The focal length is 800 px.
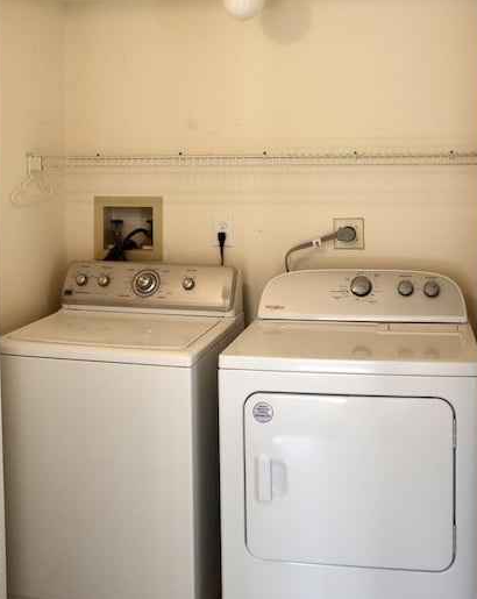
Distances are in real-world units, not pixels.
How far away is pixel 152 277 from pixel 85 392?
589 millimetres

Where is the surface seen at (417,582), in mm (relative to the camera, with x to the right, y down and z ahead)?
(477, 751, 2182)

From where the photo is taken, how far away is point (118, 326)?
2.66m

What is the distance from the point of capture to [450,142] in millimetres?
2709

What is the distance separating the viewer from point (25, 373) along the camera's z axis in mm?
2447

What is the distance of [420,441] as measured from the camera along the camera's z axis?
212 centimetres

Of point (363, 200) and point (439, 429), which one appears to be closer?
point (439, 429)

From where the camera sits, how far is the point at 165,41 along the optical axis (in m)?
2.91

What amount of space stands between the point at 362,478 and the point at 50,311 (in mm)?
1419

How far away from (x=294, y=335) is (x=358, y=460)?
1.49ft

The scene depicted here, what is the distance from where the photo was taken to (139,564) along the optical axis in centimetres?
241

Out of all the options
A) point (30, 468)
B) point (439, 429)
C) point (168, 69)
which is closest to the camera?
point (439, 429)

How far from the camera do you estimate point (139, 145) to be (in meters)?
3.00

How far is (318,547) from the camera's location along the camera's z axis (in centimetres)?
222

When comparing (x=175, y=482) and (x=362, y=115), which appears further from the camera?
(x=362, y=115)

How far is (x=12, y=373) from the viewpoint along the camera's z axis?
2.46m

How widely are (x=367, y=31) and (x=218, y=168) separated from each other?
2.35 ft

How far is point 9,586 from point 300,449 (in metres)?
1.08

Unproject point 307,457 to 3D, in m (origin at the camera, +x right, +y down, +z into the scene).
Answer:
(0.19, 0.42, 2.19)

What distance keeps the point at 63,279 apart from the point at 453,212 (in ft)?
4.85

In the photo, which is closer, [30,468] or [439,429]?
[439,429]

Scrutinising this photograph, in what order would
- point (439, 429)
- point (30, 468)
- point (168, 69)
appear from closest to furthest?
point (439, 429) < point (30, 468) < point (168, 69)

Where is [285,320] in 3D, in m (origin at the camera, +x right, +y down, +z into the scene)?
(0.16, 0.07, 2.65)
